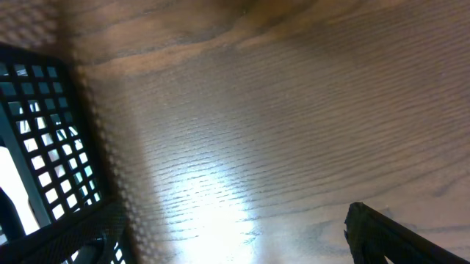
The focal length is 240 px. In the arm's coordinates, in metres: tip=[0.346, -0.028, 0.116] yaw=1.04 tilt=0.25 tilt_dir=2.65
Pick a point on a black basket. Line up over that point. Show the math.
Black basket: pixel (46, 138)
Going straight down, the gripper lands at: (234, 144)
Error right in the image ≈ -0.131 m
Error up in the image ≈ 0.014 m
Image right, in the arm's axes = (cos(yaw), sin(yaw)) = (cos(1.04), sin(1.04)) = (0.506, 0.862)
Image up, in the arm's axes = (-sin(yaw), cos(yaw)) = (-0.862, 0.506)
Move = error right × image right + error up × image up = -0.131 × (0.506, 0.862) + 0.014 × (-0.862, 0.506) = (-0.078, -0.106) m
New position = tip + move = (0.346, -0.028) + (-0.078, -0.106) = (0.268, -0.134) m
Length of the move = √((-0.078)² + (-0.106)²) = 0.132 m
Lined up already (within 0.02 m)? 0.132 ≥ 0.02, so no
